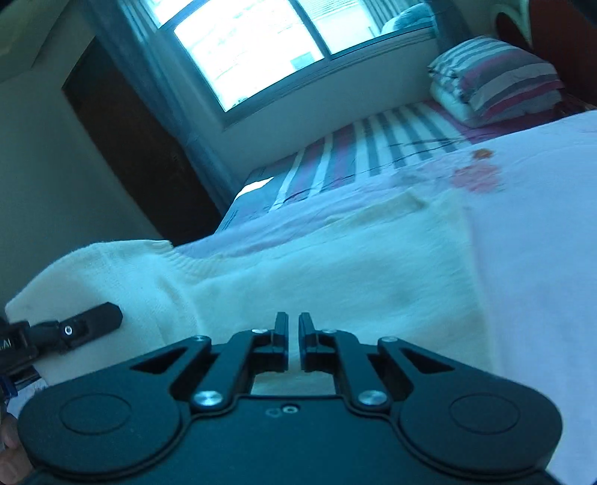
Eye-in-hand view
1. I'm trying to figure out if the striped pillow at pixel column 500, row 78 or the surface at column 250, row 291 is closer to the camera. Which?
The surface at column 250, row 291
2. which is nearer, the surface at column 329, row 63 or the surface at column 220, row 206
The surface at column 329, row 63
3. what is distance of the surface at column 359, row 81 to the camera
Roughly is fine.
Roughly 5 feet
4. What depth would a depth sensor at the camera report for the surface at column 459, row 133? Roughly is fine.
Roughly 3 feet
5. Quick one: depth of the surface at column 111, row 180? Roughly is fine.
Roughly 7 feet
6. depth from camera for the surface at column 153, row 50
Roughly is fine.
Roughly 4 feet
